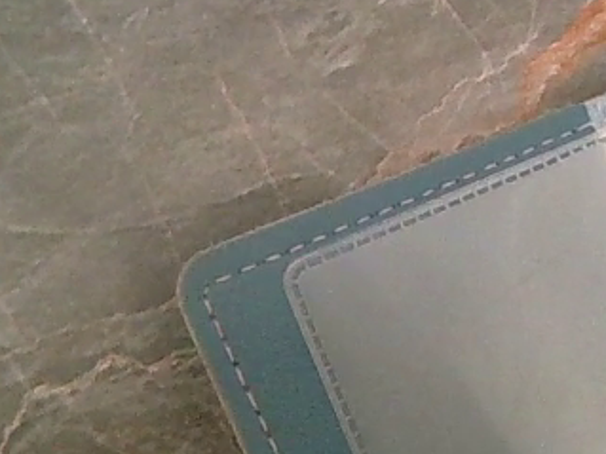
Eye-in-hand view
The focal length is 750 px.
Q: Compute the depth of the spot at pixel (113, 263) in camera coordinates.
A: 9.7 cm.
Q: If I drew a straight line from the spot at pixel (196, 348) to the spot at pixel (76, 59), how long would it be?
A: That's roughly 3.9 cm.
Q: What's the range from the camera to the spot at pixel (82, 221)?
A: The depth is 9.7 cm.
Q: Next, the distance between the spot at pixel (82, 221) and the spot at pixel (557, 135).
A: The distance is about 6.2 cm.
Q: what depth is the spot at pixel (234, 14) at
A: Close to 10.0 cm.
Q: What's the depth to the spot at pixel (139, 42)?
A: Around 9.9 cm.
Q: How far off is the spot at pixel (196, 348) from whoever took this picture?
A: I'd estimate 9.0 cm.
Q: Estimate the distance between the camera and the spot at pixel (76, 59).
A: Roughly 9.8 cm from the viewpoint.
